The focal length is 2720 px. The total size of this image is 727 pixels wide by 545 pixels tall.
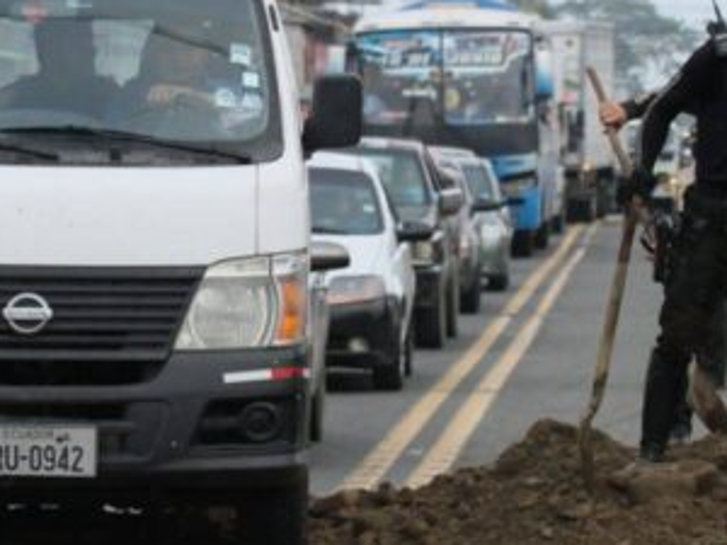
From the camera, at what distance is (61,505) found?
980cm

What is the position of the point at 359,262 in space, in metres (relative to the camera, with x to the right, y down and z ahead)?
(-0.03, -0.07, 19.01)

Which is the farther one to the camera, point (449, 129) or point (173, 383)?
point (449, 129)

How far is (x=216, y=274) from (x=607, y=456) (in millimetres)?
2534

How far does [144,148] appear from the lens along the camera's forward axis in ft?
31.4

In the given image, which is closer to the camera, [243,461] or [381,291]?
[243,461]

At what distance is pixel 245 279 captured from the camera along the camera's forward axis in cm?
923

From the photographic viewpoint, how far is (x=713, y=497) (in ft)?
33.4

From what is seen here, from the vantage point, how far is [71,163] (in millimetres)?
9378

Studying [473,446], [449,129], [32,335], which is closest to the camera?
[32,335]

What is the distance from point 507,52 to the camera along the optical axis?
149 feet

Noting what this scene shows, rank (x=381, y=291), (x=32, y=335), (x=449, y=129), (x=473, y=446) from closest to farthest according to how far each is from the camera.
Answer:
(x=32, y=335) → (x=473, y=446) → (x=381, y=291) → (x=449, y=129)

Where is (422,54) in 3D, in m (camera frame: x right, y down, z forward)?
(0.99, -3.62, 45.17)

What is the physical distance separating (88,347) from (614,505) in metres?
2.22

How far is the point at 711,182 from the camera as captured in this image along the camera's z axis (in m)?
10.3

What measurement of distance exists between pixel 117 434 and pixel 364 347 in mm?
9877

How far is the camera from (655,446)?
1091 centimetres

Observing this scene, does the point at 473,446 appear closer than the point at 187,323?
No

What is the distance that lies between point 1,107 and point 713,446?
335 centimetres

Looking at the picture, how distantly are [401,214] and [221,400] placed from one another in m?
14.9

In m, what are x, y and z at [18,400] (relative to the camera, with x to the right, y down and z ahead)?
(-1.14, 0.42, 9.01)

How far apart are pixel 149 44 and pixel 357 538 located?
204 cm

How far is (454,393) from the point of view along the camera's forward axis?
63.4 ft
